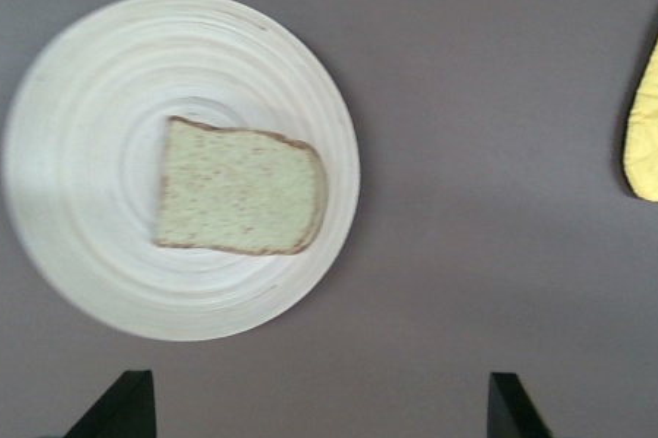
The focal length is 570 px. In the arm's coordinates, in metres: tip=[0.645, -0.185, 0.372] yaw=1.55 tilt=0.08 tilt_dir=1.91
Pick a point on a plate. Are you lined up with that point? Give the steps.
Plate: at (89, 155)
Going straight down, the gripper lands at: (315, 240)
Error right in the image: about -0.200 m
Error up in the image: about 0.078 m
Image right, in the arm's axes = (cos(yaw), sin(yaw)) = (cos(1.55), sin(1.55)) = (0.021, 1.000)
Image up, in the arm's axes = (-sin(yaw), cos(yaw)) = (-1.000, 0.021)
Move = error right * image right + error up * image up = -0.200 * (0.021, 1.000) + 0.078 * (-1.000, 0.021) = (-0.082, -0.198) m
Target = tip + move = (0.645, -0.185) + (-0.082, -0.198) = (0.563, -0.383) m
Length of the move = sqrt((-0.082)^2 + (-0.198)^2) = 0.214 m
Lined up (within 0.02 m)? 0.214 >= 0.02, so no
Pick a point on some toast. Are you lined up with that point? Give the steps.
Toast: at (241, 189)
Going straight down, the gripper lands at: (315, 240)
Error right in the image: about -0.064 m
Error up in the image: about 0.047 m
Image right, in the arm's axes = (cos(yaw), sin(yaw)) = (cos(1.55), sin(1.55)) = (0.021, 1.000)
Image up, in the arm's axes = (-sin(yaw), cos(yaw)) = (-1.000, 0.021)
Move = error right * image right + error up * image up = -0.064 * (0.021, 1.000) + 0.047 * (-1.000, 0.021) = (-0.048, -0.063) m
Target = tip + move = (0.645, -0.185) + (-0.048, -0.063) = (0.597, -0.248) m
Length of the move = sqrt((-0.048)^2 + (-0.063)^2) = 0.079 m
Lined up (within 0.02 m)? 0.079 >= 0.02, so no
